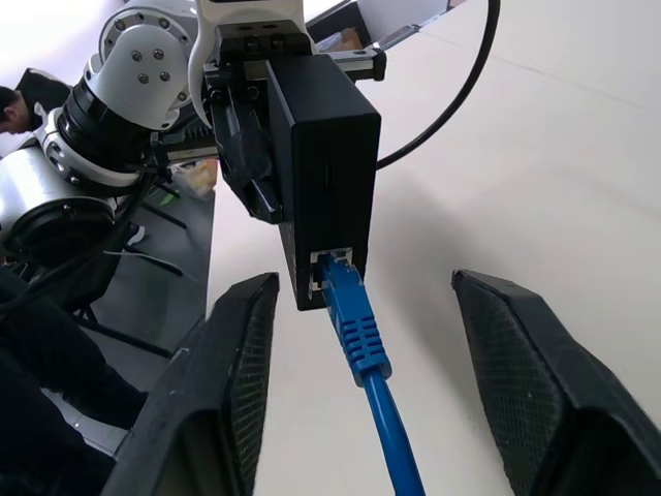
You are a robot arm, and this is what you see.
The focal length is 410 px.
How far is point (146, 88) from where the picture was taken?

214 millimeters

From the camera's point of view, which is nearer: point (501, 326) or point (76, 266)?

Point (501, 326)

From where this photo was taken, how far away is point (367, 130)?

97 millimeters

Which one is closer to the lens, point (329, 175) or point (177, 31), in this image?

Point (329, 175)

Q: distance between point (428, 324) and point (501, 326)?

180 millimeters

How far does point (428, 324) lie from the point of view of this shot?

250 millimeters

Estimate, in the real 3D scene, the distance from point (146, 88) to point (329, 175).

162 millimeters

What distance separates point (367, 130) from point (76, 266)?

241 millimeters

